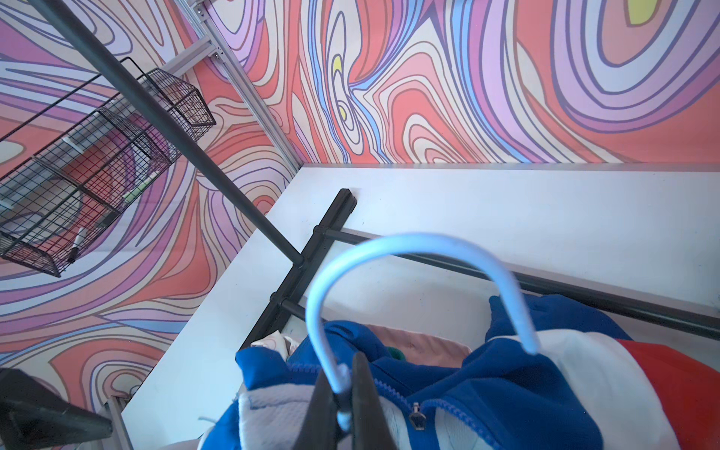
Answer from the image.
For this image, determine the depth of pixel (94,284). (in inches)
Somewhere near 20.5 inches.
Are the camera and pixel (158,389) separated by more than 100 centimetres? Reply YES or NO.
NO.
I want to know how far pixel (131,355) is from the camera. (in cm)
Depth: 58.3 centimetres.
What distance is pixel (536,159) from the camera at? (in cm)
Depth: 47.2 centimetres.
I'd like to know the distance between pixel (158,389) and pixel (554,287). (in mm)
That's roughly 724 millimetres.
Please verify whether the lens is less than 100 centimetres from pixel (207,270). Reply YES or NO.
YES.
